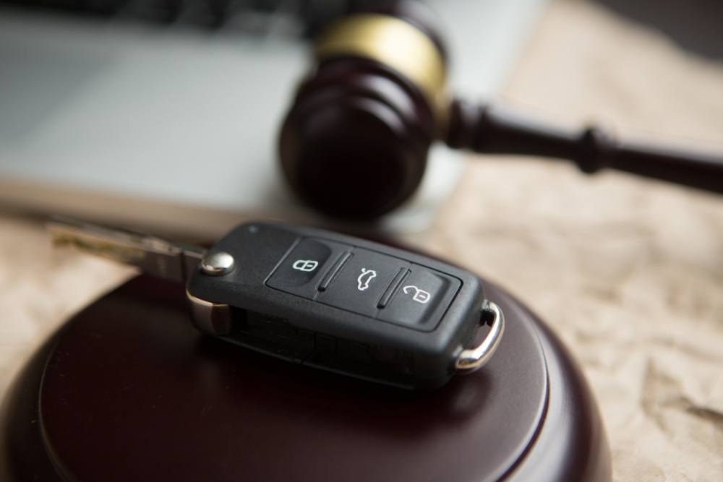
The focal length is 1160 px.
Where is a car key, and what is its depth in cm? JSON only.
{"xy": [320, 299], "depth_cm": 27.6}
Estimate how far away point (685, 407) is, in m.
0.331
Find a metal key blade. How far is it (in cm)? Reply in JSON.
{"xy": [127, 248], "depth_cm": 31.0}
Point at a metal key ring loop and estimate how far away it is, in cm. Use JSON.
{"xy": [486, 344], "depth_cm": 27.2}
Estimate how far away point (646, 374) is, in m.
0.347
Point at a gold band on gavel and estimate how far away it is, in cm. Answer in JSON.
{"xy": [389, 50], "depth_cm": 37.7}
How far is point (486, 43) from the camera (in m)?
0.511
